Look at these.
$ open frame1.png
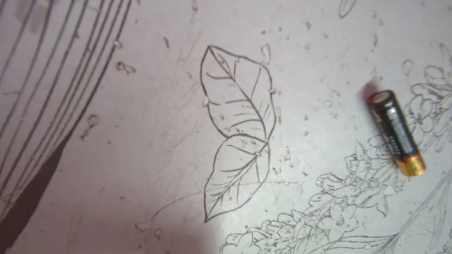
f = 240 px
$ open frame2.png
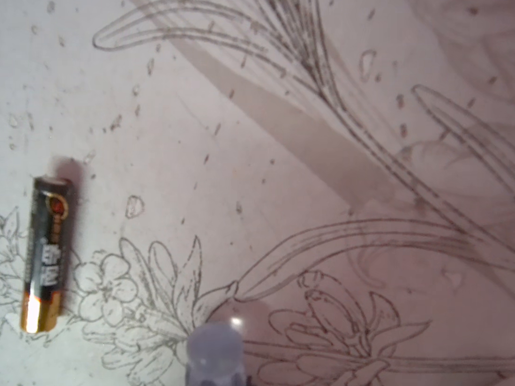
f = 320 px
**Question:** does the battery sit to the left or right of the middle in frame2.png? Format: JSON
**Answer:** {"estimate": "left"}

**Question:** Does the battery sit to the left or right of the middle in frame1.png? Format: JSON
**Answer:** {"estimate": "right"}

